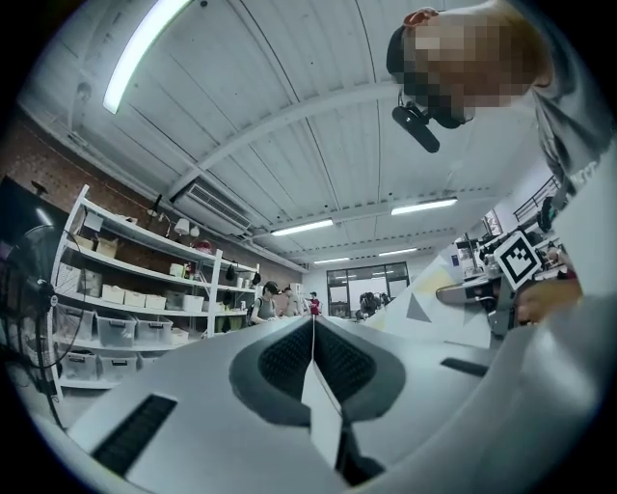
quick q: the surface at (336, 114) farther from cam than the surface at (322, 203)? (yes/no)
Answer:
no
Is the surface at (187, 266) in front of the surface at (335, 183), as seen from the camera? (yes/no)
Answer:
yes
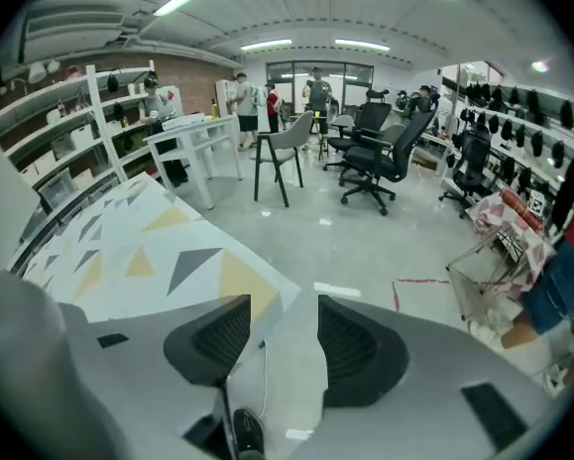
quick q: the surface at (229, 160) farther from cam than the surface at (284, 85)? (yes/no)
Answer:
no
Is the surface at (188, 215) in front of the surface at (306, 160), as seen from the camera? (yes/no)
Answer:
yes
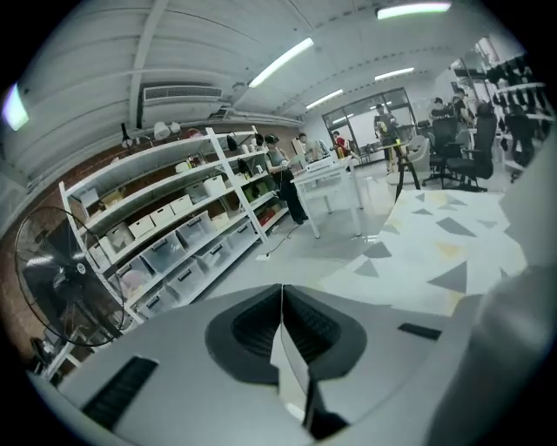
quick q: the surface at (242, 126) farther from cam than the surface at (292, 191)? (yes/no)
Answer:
yes
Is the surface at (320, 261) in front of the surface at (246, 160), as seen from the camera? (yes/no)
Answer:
yes
